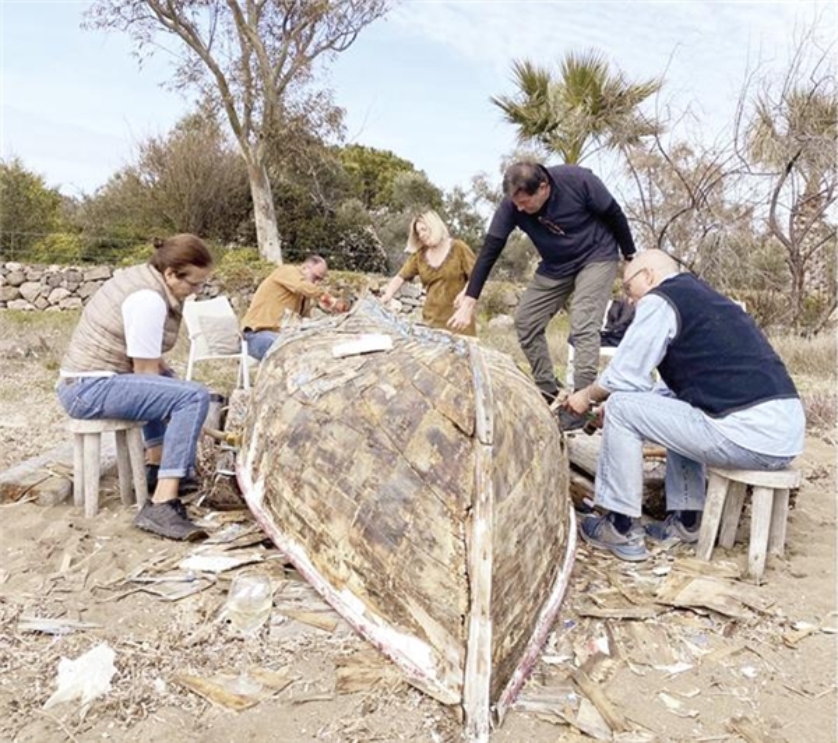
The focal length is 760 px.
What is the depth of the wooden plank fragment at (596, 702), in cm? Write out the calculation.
Endpoints: (573, 668), (623, 731)
Actual size ≈ 24.9 cm
Apparent size = √((623 − 573)² + (731 − 668)²) = 80 px
Distance = focal length × actual size / apparent size = 760 × 24.9 / 80 = 236.6 cm
